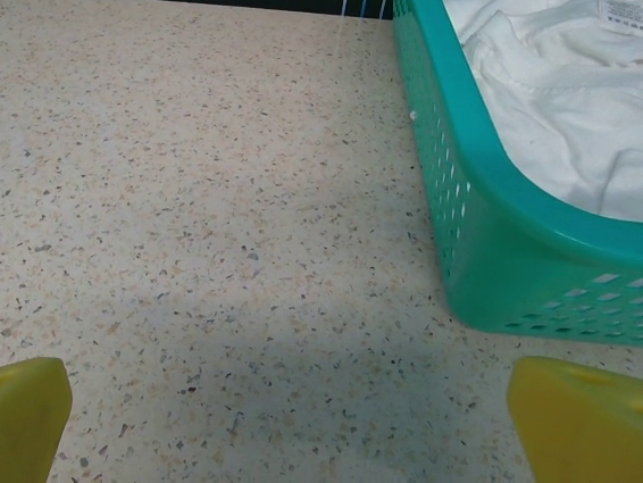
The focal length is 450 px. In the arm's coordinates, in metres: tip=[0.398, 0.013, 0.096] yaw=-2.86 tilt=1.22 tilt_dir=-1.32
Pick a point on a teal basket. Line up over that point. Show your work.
Teal basket: at (533, 266)
Where the gripper would land: (267, 481)
Offset right in the picture ~ 0.081 m
Offset up in the picture ~ 0.047 m
Picture right, in the arm's axes = (cos(yaw), sin(yaw)) = (cos(-2.86), sin(-2.86)) = (-0.961, -0.278)
Picture up, in the arm's axes = (-sin(yaw), cos(yaw)) = (0.278, -0.961)
Move = offset right * picture right + offset up * picture up = 0.081 * (-0.961, -0.278) + 0.047 * (0.278, -0.961) = (-0.065, -0.068) m
Target = tip + move = (0.398, 0.013) + (-0.065, -0.068) = (0.333, -0.055) m
Distance to move = sqrt((-0.065)**2 + (-0.068)**2) = 0.094 m
Lined up already (within 0.02 m)? 0.094 >= 0.02, so no
